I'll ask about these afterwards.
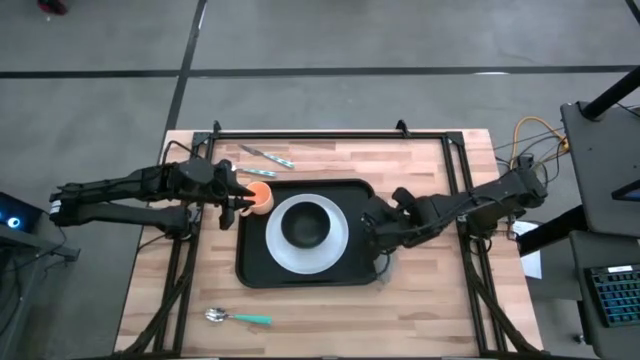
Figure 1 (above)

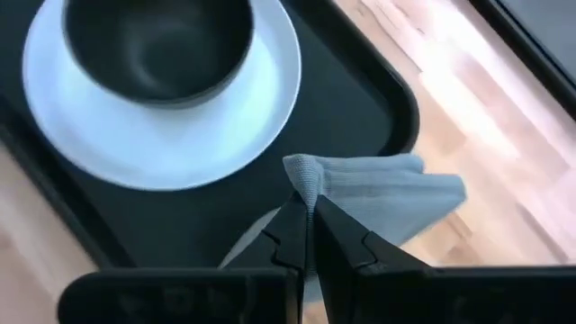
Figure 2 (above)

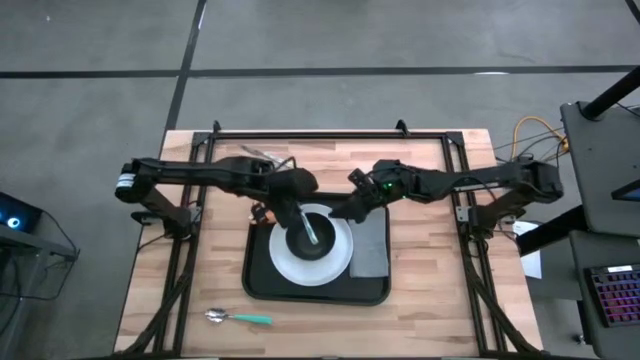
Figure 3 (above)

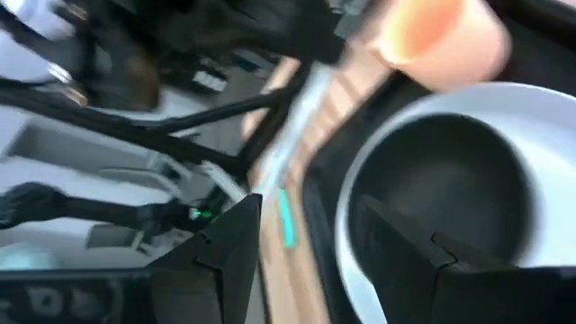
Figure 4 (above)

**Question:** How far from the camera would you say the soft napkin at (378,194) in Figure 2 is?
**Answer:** The distance between the lens and the soft napkin at (378,194) in Figure 2 is 14.1 centimeters.

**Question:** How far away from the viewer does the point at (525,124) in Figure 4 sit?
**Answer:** As far as I can tell, the point at (525,124) in Figure 4 is 24.1 centimeters from the camera.

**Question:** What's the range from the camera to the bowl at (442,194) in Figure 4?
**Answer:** The bowl at (442,194) in Figure 4 appears at a camera distance of 26.6 centimeters.

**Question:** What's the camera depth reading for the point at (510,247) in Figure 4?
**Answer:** Relative to the camera, the point at (510,247) in Figure 4 sits at a depth of 21.0 centimeters.

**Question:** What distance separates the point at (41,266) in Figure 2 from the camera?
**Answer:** Looking through the camera, the point at (41,266) in Figure 2 is about 26.4 centimeters away.

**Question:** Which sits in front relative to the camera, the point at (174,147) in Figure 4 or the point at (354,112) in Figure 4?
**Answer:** Comparing how far the point at (174,147) in Figure 4 and the point at (354,112) in Figure 4 are from the camera, the nearer is the point at (354,112) in Figure 4.

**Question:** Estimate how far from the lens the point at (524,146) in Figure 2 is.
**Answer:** The point at (524,146) in Figure 2 sits 35.5 centimeters from the camera.

